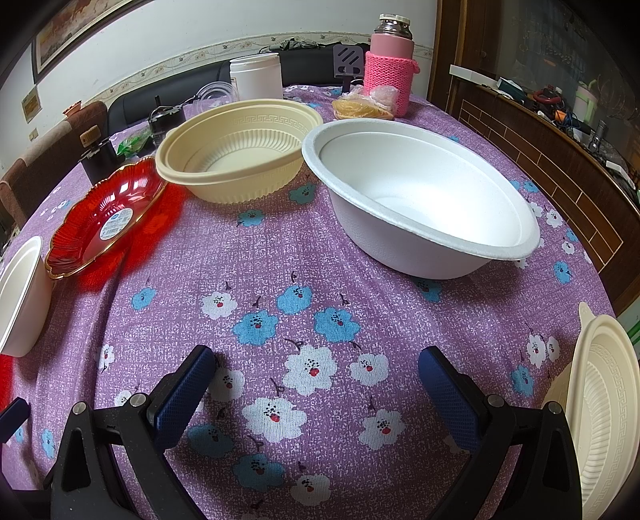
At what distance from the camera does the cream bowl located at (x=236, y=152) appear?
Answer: 23.1 cm
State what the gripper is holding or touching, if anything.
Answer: The gripper's visible jaws are open and hold nothing between them.
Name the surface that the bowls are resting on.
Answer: They are on a table covered with a purple cloth patterned with white and blue flowers.
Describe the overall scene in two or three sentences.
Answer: Several bowls in white and cream, a shiny red dish with a gold scalloped rim, and a few containers are spread around a table with a purple floral cloth. A bottle in a pink knitted cover stands toward the back, with dark seating, a pale wall and a wooden cabinet beyond. Black gripper parts reach in from the bottom of the view.
